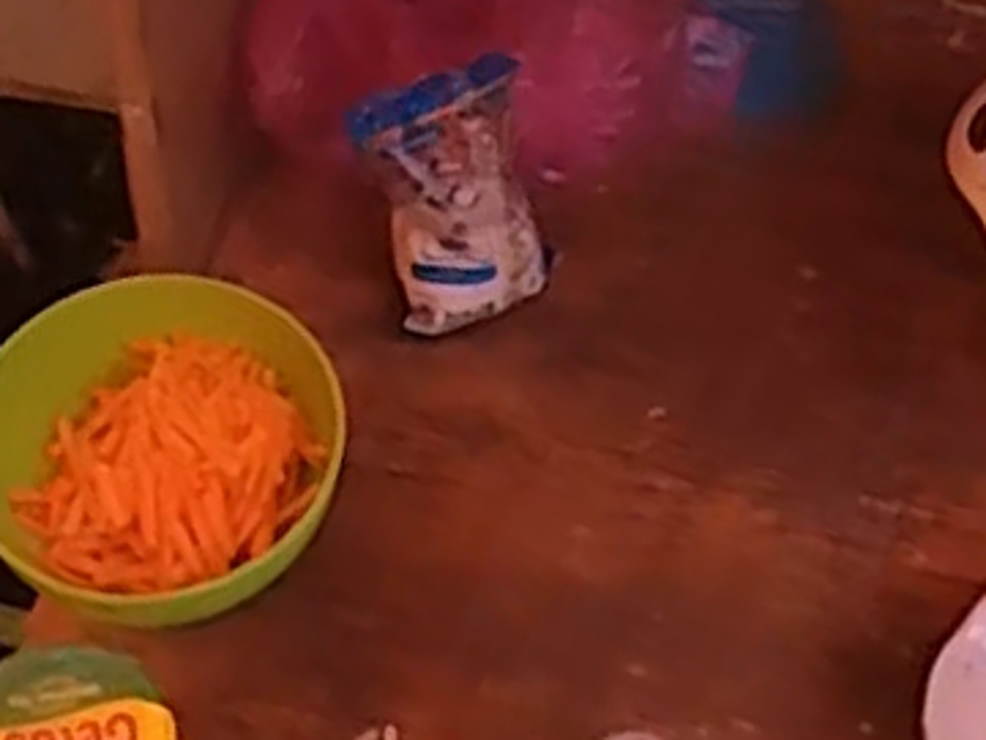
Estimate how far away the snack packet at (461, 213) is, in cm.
74.6
